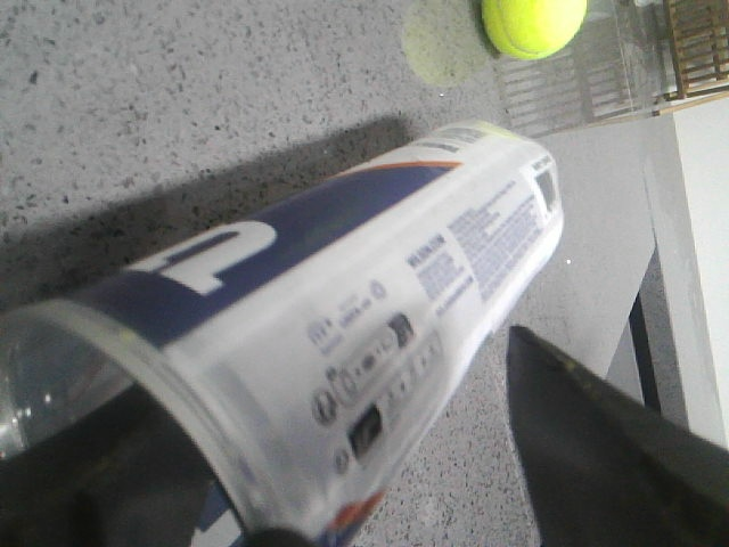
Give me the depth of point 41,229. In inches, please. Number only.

5.1

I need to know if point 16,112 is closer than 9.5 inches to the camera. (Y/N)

Y

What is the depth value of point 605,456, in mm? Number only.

78

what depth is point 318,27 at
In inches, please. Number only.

8.9

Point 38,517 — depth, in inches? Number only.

2.4

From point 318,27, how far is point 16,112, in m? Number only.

0.128

